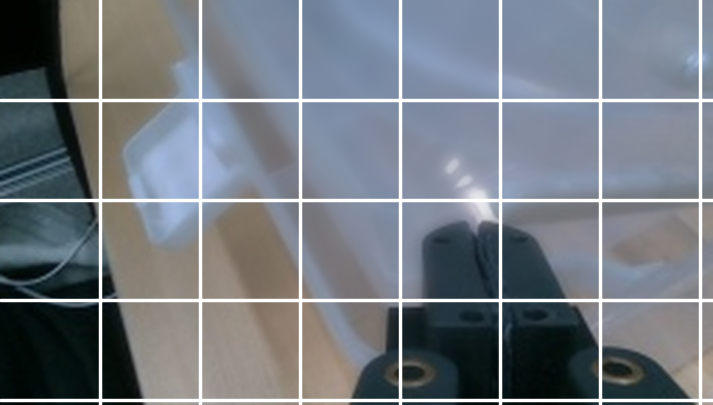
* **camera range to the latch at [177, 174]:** 26.8 centimetres.
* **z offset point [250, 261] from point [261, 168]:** 10.6 centimetres.
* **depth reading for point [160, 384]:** 27.8 centimetres.
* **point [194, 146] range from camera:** 27.0 centimetres.
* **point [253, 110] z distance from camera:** 23.3 centimetres.
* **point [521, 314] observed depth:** 7.8 centimetres.
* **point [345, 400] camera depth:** 25.6 centimetres.
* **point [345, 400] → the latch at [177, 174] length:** 11.9 centimetres.
